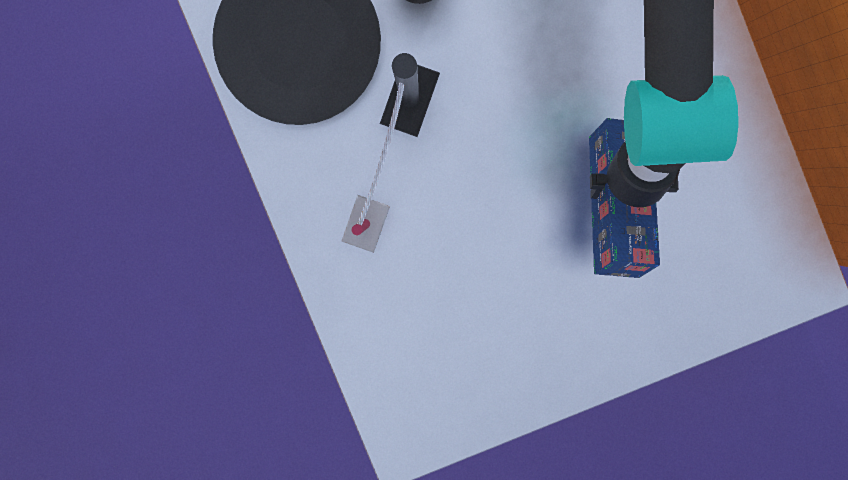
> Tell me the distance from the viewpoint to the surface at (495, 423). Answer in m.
~1.57 m
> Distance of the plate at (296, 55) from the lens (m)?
~1.53 m
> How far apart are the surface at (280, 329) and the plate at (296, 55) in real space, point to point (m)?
~0.88 m
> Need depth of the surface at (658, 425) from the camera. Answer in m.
~2.25 m
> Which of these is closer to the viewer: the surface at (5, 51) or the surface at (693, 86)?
The surface at (693, 86)
